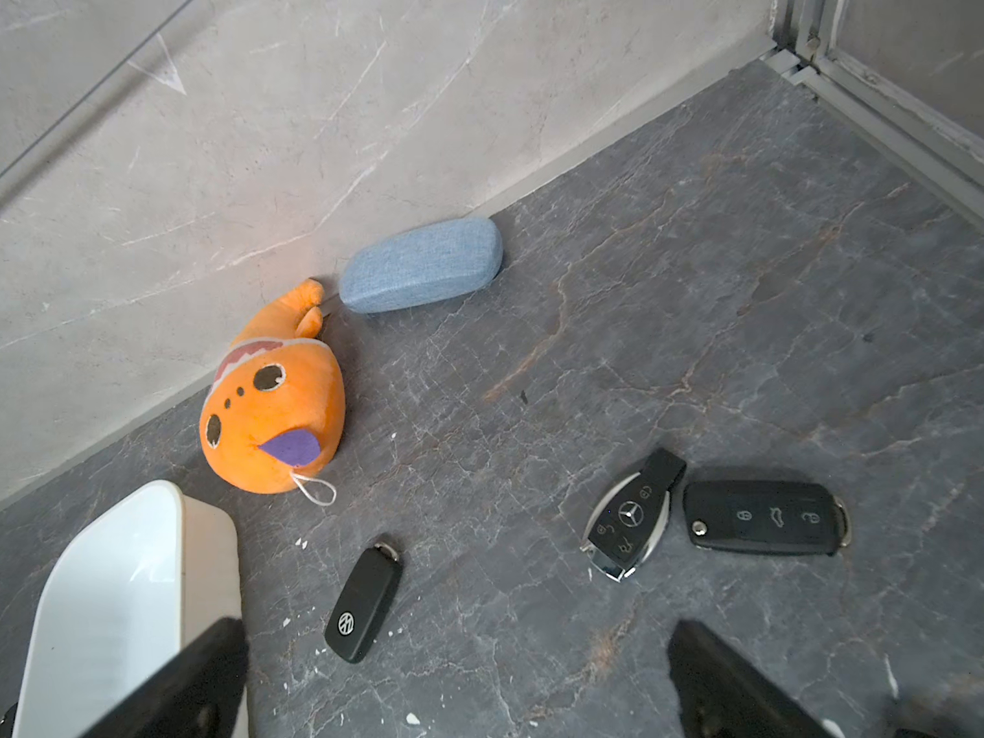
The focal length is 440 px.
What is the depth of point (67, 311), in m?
0.42
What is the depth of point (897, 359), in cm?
22.6
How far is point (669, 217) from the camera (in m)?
0.32
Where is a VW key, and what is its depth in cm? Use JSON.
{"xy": [363, 602], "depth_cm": 28.5}
